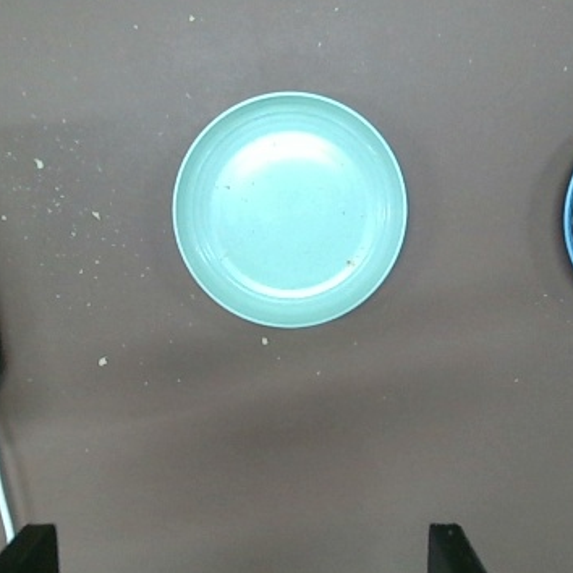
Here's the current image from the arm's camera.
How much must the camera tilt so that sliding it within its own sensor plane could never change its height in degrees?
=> 9 degrees
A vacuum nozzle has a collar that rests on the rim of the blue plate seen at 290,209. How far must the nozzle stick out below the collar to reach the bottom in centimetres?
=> 1.4 centimetres
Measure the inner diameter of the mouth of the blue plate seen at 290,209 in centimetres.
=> 18.5 centimetres
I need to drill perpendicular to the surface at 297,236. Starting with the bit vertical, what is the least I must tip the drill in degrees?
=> 0 degrees
